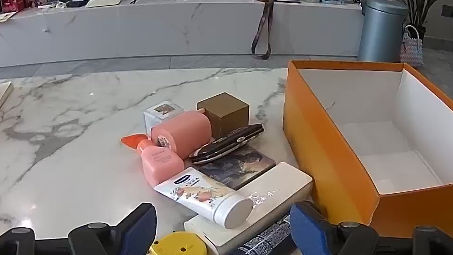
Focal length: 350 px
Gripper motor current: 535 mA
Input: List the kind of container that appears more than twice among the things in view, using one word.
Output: Boxes
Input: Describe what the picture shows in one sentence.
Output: A pile of small items, including a pink bottle, a white tube and several boxes, lies on a marble-patterned surface beside an open orange box with a white interior.
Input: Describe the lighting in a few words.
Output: Bright, with reflections on the surface.
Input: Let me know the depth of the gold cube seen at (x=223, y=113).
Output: 51.9 cm
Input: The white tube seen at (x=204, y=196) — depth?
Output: 37.1 cm
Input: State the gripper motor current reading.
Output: The gripper motor current is 535 mA.
